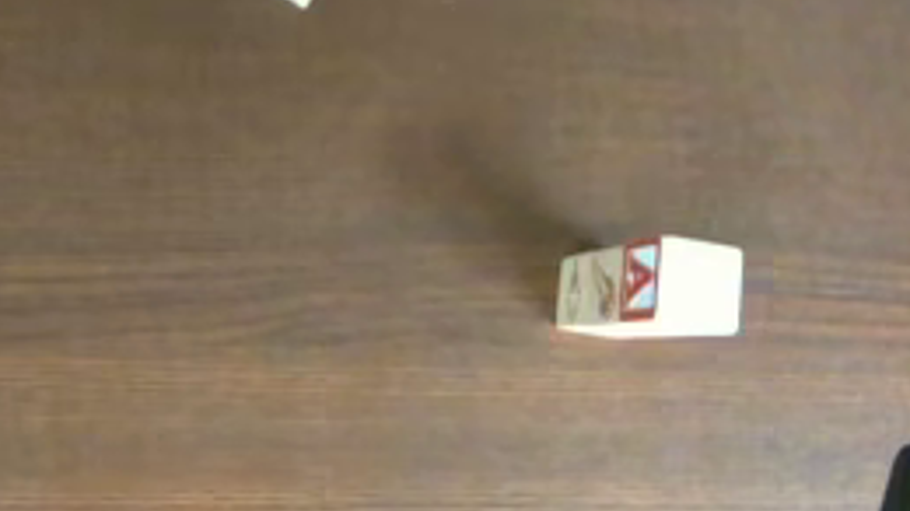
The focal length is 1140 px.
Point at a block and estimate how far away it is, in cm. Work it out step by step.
Position in the image: (656, 288)
Edges: (649, 239), (649, 337)
Apparent size = 337 − 239 = 98 px
Actual size ≈ 3.4 cm
Depth = focal length × actual size / apparent size = 1140 × 3.4 / 98 = 39.6 cm
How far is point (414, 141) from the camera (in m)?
0.48
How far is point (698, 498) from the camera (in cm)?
46.7
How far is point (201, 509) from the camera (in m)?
0.43
